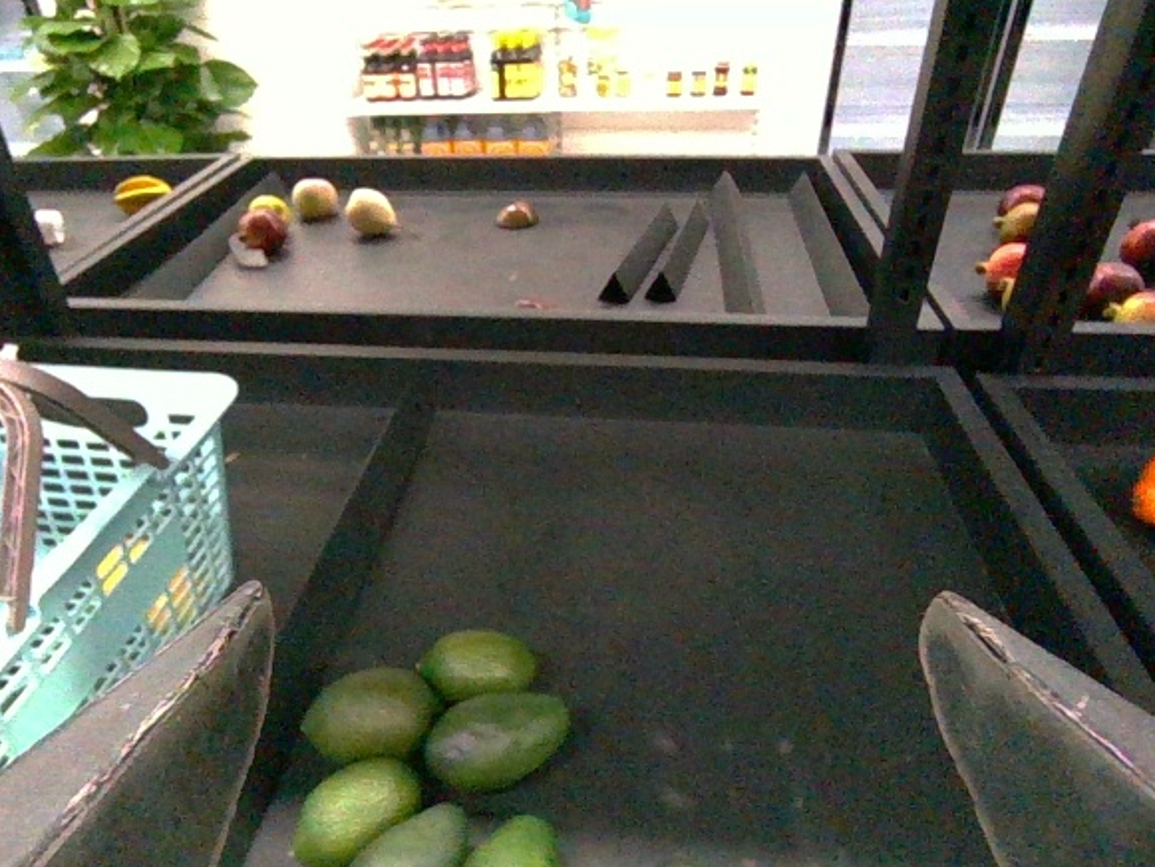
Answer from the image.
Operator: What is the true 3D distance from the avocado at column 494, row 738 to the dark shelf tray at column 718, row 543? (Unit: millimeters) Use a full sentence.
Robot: A straight line from the avocado at column 494, row 738 to the dark shelf tray at column 718, row 543 would be 309 millimeters long.
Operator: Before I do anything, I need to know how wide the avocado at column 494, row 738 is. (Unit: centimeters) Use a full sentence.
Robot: The avocado at column 494, row 738 is roughly 5.9 centimeters across.
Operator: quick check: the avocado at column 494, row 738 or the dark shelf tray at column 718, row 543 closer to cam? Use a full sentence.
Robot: Of the avocado at column 494, row 738 and the dark shelf tray at column 718, row 543, the one in front from the camera's view is the avocado.
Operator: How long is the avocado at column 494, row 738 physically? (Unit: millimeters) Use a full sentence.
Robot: The real-world length of the avocado at column 494, row 738 comes to approximately 91 millimeters.
